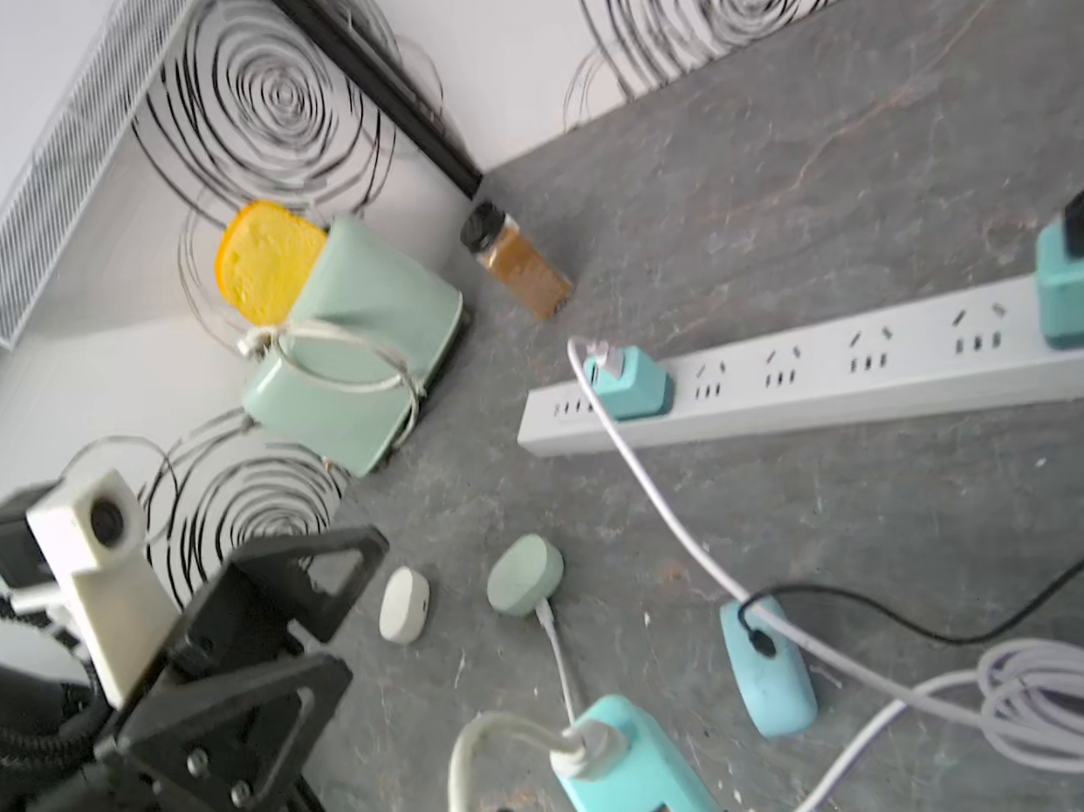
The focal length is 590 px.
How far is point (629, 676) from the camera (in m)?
0.361
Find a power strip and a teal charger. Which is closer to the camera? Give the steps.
Power strip: pixel (951, 352), depth ≈ 29.0 cm
Teal charger: pixel (631, 385), depth ≈ 37.7 cm
Depths: 29.0 < 37.7
Closer to the camera: power strip
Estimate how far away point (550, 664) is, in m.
0.404
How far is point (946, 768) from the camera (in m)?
0.244
